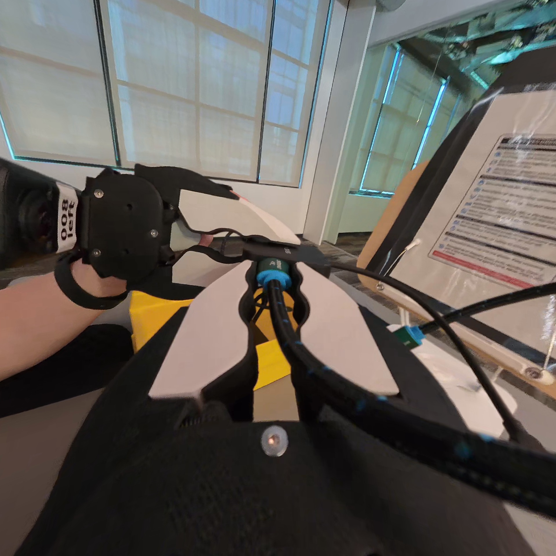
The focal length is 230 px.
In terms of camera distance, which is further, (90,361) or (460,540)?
(90,361)

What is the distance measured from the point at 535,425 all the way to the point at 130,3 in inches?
128.31

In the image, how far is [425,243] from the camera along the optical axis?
36.1 centimetres

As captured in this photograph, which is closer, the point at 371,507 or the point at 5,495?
the point at 371,507

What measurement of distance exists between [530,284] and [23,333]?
0.558 metres

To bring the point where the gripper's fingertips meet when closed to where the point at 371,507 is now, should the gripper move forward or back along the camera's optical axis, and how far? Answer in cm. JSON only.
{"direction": "back", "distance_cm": 10.4}

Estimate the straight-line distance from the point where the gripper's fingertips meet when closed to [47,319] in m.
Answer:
0.260

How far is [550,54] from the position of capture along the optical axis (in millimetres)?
348

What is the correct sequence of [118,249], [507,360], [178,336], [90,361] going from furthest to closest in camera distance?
[90,361] → [507,360] → [118,249] → [178,336]

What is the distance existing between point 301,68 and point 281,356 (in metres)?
3.621

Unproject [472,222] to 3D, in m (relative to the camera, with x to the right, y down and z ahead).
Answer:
(0.269, -0.076, 0.323)

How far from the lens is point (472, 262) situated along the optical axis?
0.315 m

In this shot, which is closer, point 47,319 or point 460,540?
point 460,540

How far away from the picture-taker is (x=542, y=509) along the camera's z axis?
0.035 metres

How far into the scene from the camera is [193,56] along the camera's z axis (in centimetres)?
221.9

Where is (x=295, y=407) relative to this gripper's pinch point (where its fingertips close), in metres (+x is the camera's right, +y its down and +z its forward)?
(0.026, 0.187, 0.178)

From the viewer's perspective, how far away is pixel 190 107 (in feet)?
7.807

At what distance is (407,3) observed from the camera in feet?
7.655

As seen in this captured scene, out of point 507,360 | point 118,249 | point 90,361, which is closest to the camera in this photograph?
point 118,249

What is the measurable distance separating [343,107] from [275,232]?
3590 mm

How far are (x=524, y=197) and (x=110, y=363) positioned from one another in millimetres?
581

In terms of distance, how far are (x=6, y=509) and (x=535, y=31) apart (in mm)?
4977

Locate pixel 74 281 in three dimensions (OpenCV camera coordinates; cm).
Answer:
(-19.8, 0.4, 22.7)

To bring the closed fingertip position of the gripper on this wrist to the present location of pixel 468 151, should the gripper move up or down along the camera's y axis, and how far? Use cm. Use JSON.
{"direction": "up", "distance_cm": 17.6}

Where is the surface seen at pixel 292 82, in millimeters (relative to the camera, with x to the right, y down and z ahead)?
(173, -2358, 2820)

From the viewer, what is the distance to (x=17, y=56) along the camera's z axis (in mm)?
1686

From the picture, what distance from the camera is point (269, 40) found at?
2500mm
